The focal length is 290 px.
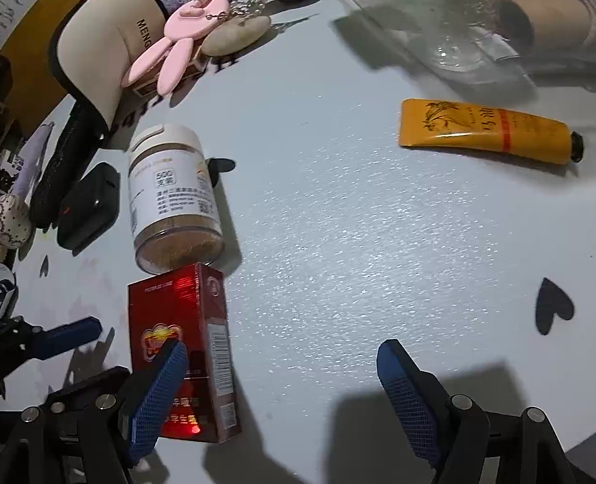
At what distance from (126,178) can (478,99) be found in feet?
0.898

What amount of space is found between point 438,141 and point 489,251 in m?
0.061

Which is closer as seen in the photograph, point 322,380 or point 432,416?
point 432,416

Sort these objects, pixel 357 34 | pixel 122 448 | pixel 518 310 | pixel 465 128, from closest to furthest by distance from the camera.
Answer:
pixel 122 448 → pixel 518 310 → pixel 465 128 → pixel 357 34

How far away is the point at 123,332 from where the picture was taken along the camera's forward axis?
16.8 centimetres

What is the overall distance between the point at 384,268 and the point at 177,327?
0.101 metres

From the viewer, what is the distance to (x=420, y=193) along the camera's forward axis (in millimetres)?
136

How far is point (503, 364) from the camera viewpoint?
0.099 m

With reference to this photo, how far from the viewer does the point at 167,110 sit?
231 mm

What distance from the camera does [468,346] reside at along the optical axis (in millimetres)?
107

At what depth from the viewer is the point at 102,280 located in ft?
0.626

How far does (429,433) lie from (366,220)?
0.329ft

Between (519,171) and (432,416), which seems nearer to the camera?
(432,416)

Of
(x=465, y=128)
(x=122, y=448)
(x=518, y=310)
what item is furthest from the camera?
(x=465, y=128)

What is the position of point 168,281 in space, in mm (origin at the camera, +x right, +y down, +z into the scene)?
(-64, 19, 134)

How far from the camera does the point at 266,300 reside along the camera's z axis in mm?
143

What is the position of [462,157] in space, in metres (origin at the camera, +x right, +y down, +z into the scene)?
(0.088, -0.047, 0.134)

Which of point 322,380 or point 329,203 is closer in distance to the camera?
point 322,380

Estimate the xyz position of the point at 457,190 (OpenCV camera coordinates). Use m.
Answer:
(0.081, -0.028, 0.131)

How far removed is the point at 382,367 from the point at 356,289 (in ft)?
0.130

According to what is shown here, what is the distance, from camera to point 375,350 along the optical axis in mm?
120

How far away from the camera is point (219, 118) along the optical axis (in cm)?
20.0

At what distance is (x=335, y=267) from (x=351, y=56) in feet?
0.516
